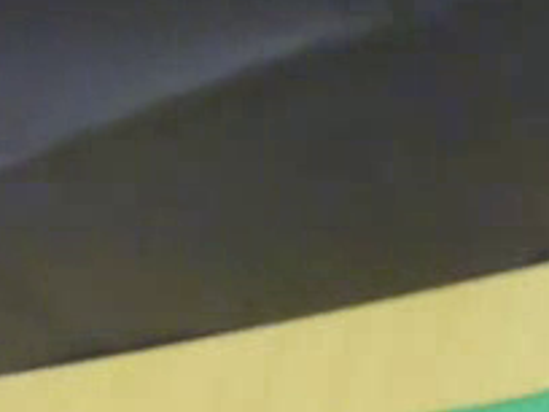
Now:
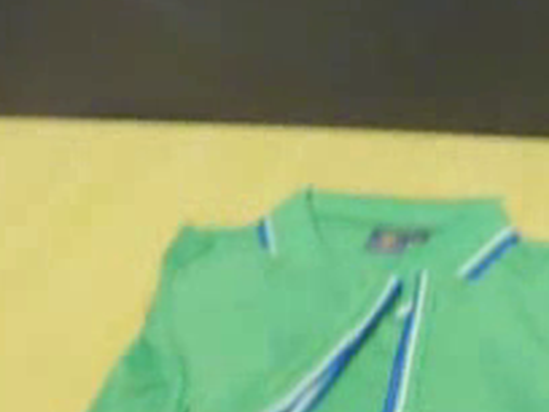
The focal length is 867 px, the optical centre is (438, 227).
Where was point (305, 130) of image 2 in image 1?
[318, 309]
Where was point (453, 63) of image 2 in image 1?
[474, 178]
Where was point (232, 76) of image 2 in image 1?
[197, 270]
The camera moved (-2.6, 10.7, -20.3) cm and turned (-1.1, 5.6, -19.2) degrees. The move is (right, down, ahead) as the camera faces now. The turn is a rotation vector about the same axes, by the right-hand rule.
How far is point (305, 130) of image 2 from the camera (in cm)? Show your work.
Same point in image 1: (318, 309)
Lens distortion: too large to triangulate
Estimated depth ≈ 74.0 cm
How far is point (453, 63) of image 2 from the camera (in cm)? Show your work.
Same point in image 1: (474, 178)
Lens distortion: too large to triangulate
Estimated depth ≈ 66.6 cm
